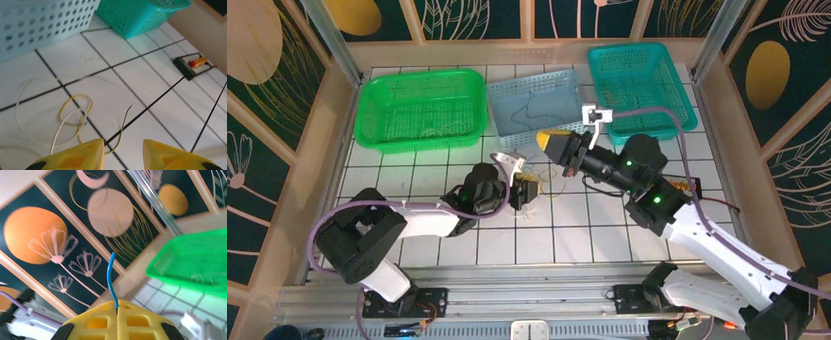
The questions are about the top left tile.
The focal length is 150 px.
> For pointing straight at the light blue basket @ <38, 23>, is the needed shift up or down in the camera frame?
Up
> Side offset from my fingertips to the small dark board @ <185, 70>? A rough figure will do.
Right 16 centimeters
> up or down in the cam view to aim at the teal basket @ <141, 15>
Up
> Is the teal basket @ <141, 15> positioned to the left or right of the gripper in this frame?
Right
